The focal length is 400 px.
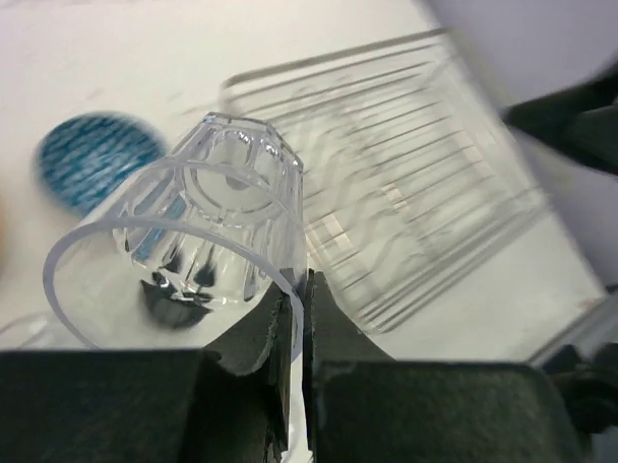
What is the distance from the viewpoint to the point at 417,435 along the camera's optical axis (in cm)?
3.1

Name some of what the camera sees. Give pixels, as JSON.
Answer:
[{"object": "held tumbler", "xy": [208, 216]}]

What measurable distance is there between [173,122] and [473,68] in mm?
608

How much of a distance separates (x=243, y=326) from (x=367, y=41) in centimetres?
69.6

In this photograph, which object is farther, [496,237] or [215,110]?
[496,237]

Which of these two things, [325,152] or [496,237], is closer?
[325,152]

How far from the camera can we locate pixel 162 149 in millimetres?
433

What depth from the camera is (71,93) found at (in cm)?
47.2

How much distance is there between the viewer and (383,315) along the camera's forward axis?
0.498 m

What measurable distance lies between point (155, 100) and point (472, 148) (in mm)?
505

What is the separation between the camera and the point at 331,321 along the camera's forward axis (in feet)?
0.309

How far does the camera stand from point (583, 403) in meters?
0.427

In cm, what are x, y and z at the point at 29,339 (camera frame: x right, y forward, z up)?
(-25.7, 36.9, -10.0)

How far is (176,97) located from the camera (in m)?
0.515

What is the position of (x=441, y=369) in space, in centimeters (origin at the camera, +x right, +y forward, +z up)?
(1.2, 3.5, -1.2)

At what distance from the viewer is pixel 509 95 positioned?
744mm

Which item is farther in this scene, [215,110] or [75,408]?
[215,110]

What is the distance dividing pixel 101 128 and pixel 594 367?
607 millimetres
